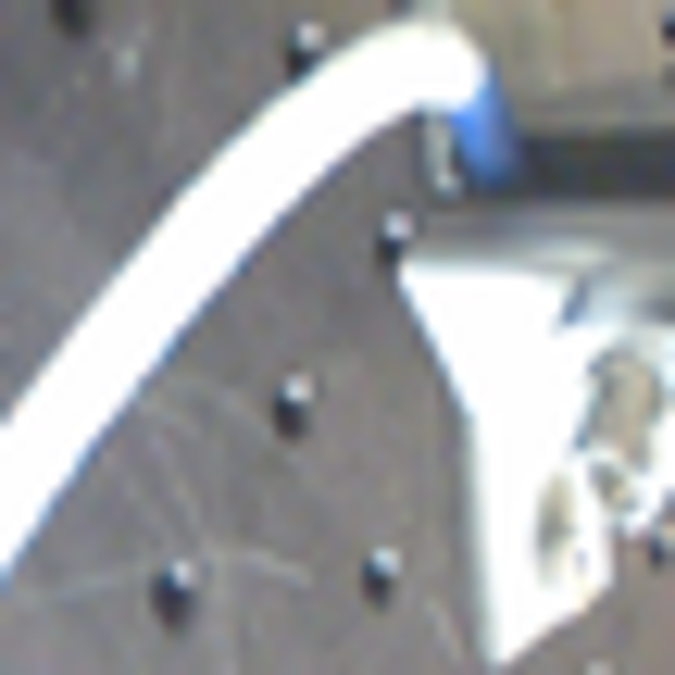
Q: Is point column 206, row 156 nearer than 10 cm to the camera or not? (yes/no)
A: no
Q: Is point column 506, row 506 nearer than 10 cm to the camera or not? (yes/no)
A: no
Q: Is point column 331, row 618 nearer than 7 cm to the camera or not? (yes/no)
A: no
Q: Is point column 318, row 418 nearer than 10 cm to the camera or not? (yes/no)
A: no
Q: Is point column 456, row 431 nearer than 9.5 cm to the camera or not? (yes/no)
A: no
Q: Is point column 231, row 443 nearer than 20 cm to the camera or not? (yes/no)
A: yes
